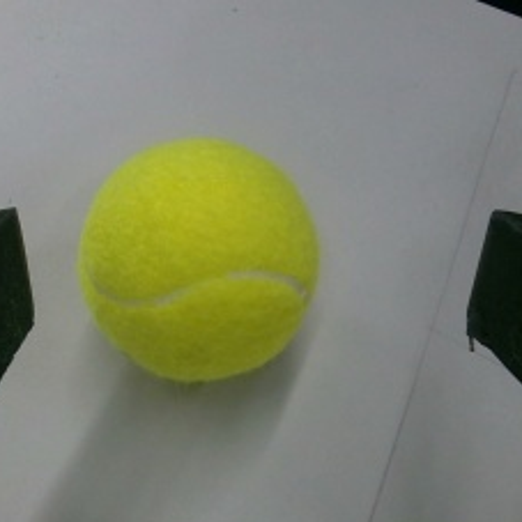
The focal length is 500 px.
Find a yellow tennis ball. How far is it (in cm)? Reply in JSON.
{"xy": [198, 261], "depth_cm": 11.2}
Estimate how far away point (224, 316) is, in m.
0.115
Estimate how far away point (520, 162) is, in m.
0.238
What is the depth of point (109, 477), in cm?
14.0
